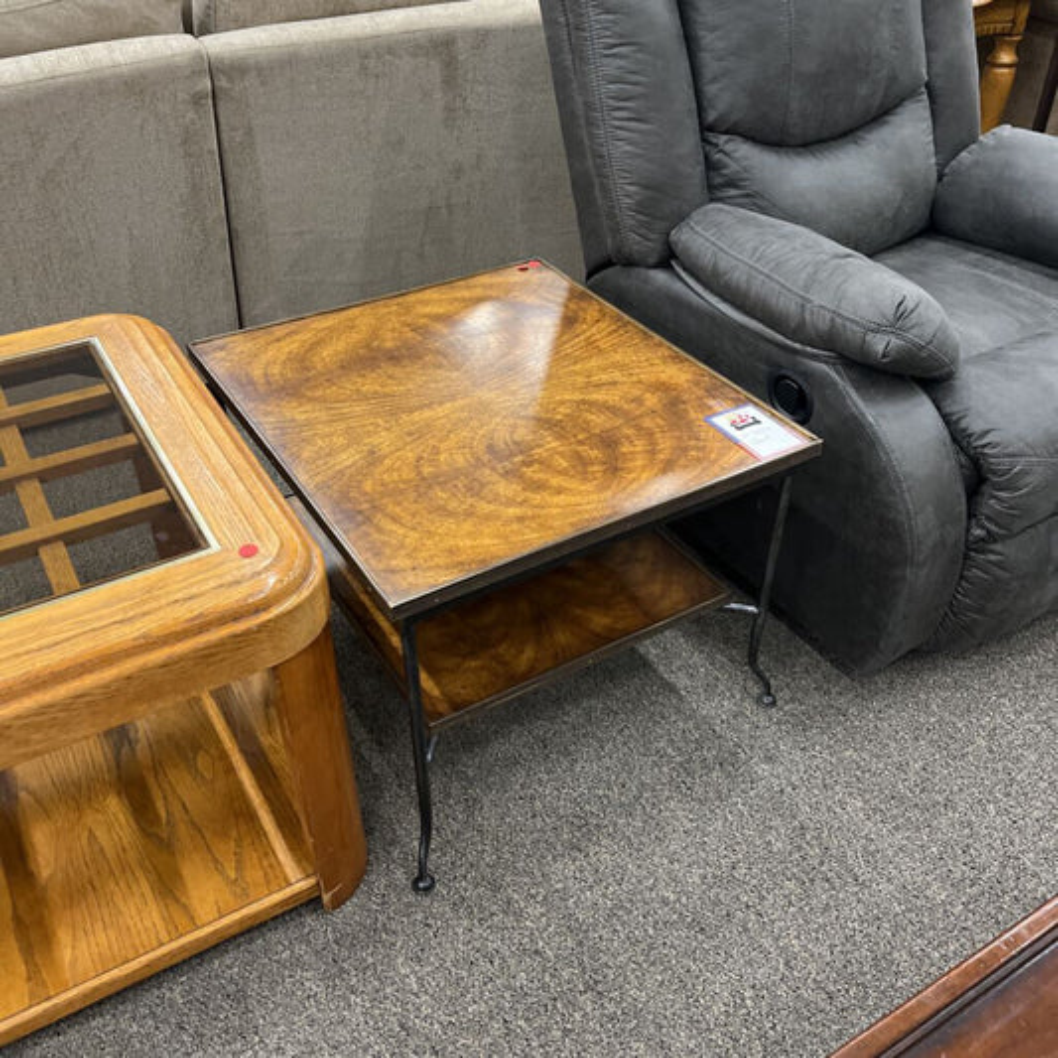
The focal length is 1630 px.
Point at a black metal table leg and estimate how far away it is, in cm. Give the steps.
Pixel: (419, 757)
Edges: (409, 622), (427, 892)
Size in the image = √((427 − 409)² + (892 − 622)²) = 271 px
True size ≈ 41.2 cm
Distance from the camera = focal length × true size ÷ size in the image = 1630 × 41.2 ÷ 271 = 247.8 cm
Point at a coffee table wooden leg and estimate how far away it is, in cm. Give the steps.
Pixel: (322, 767)
Edges: (304, 650), (344, 902)
Size in the image = √((344 − 304)² + (902 − 650)²) = 255 px
True size ≈ 35.7 cm
Distance from the camera = focal length × true size ÷ size in the image = 1630 × 35.7 ÷ 255 = 228.2 cm
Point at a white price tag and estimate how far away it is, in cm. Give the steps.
Pixel: (755, 431)
Edges: (709, 415), (796, 447)
Size in the image = √((796 − 709)² + (447 − 415)²) = 93 px
True size ≈ 14.1 cm
Distance from the camera = focal length × true size ÷ size in the image = 1630 × 14.1 ÷ 93 = 247.1 cm
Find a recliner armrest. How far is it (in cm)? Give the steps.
Pixel: (816, 290)
Edges: (677, 227), (957, 356)
Size in the image = √((957 − 677)² + (356 − 227)²) = 308 px
True size ≈ 49.3 cm
Distance from the camera = focal length × true size ÷ size in the image = 1630 × 49.3 ÷ 308 = 260.9 cm
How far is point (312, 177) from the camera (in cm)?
316.1
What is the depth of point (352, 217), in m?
3.26
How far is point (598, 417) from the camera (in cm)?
249.6
